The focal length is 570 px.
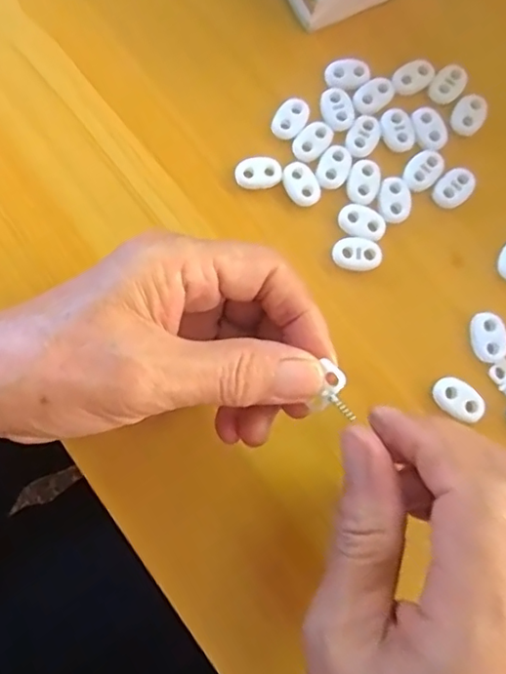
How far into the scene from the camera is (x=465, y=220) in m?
0.286

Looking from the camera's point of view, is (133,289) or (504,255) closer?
(133,289)

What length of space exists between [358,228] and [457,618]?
0.535 ft

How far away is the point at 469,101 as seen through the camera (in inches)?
11.25

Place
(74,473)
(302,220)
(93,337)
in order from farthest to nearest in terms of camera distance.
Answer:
1. (74,473)
2. (302,220)
3. (93,337)

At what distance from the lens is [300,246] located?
27.8cm

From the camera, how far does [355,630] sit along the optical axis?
191mm

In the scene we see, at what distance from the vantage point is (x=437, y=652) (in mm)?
172

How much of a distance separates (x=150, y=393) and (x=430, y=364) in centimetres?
14.8

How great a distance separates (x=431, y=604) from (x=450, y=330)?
138 mm

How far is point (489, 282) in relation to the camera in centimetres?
28.6

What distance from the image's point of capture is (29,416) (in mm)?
186

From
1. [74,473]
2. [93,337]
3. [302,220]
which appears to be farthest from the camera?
[74,473]

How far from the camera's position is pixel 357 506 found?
0.648 feet

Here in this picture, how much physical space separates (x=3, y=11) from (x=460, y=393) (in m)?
0.296

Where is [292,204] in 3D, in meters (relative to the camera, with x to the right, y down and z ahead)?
(0.019, -0.067, 0.276)

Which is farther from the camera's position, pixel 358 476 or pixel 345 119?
pixel 345 119

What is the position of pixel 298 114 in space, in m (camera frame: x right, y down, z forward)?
(0.023, -0.112, 0.275)

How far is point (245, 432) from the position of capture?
22.4 centimetres

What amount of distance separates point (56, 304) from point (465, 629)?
0.150 meters

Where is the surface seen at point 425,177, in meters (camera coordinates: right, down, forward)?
(0.083, -0.080, 0.281)

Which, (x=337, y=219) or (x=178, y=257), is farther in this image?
(x=337, y=219)

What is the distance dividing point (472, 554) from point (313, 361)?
0.071 meters
